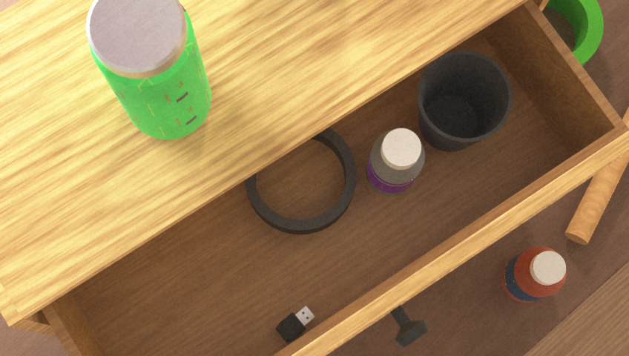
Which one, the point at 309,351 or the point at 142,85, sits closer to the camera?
the point at 142,85

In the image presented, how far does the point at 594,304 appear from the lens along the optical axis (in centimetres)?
164.0

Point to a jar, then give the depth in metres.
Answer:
(151,64), 0.535 metres

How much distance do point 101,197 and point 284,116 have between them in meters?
0.139

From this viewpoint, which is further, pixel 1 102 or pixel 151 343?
pixel 151 343

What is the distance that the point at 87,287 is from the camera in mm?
803

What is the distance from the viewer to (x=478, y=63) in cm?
77.7

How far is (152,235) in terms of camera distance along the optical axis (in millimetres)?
665

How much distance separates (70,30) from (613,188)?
564mm

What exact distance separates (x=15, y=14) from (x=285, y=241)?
282 millimetres

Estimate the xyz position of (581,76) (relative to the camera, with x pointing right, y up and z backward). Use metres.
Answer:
(0.203, 0.077, -0.735)

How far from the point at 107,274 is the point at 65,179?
15.6cm

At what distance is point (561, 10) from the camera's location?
1030mm

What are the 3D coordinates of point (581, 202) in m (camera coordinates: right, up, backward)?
(0.269, -0.024, -0.978)

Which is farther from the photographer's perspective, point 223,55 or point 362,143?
point 362,143

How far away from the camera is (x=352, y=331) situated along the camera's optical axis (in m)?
0.665

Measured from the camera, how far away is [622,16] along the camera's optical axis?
1.036 m

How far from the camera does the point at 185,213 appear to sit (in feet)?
2.192
